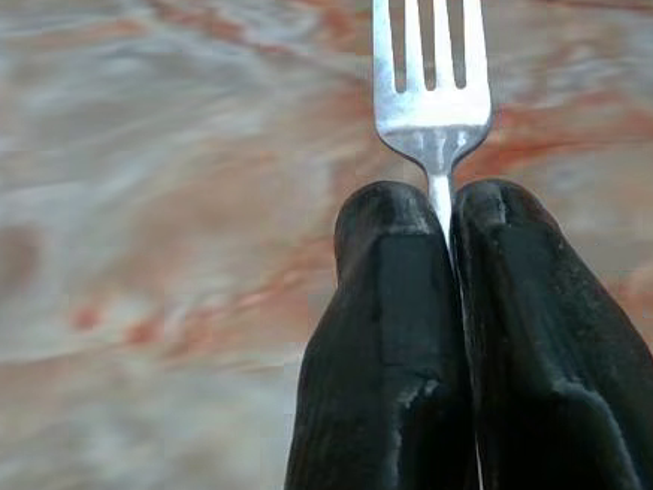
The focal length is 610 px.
> Given the fork seen at (434, 115) and pixel (76, 162), return the one closer to the camera.
fork seen at (434, 115)
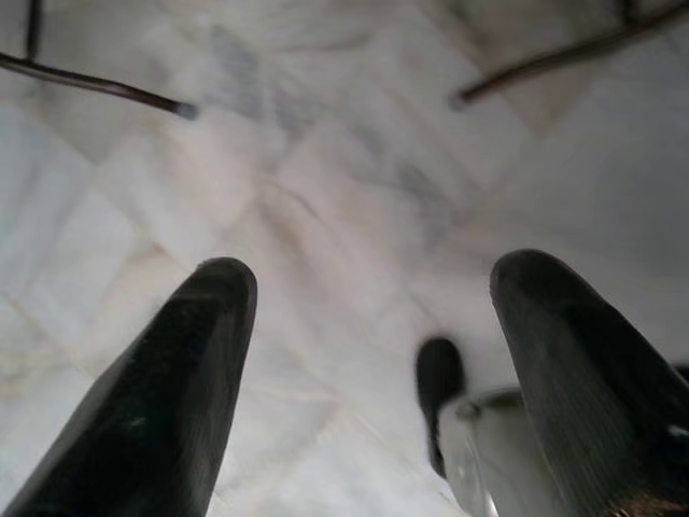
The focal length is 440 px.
> Given pixel (10, 288) and pixel (363, 457), return the one closer to the camera.
pixel (363, 457)
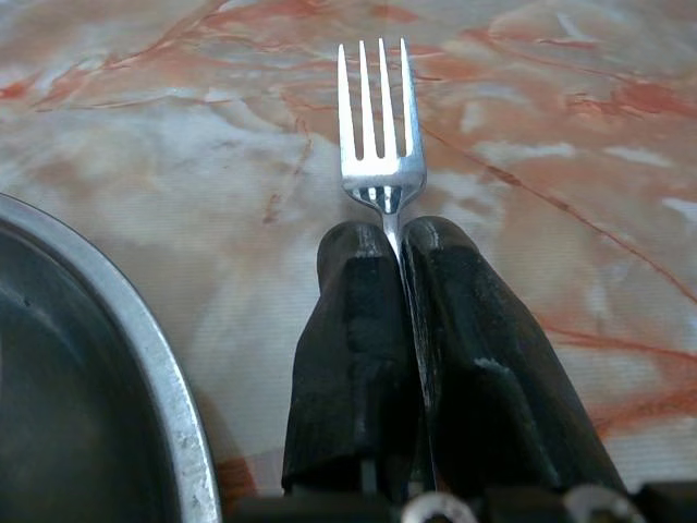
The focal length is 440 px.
> Given pixel (420, 178) and pixel (40, 300), return the one closer to the camera.
pixel (40, 300)
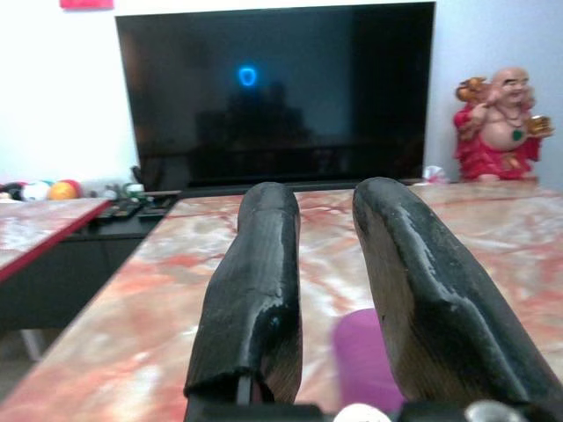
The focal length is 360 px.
> Given pixel (521, 290) and pixel (160, 392), return the one closer to the camera.
pixel (160, 392)
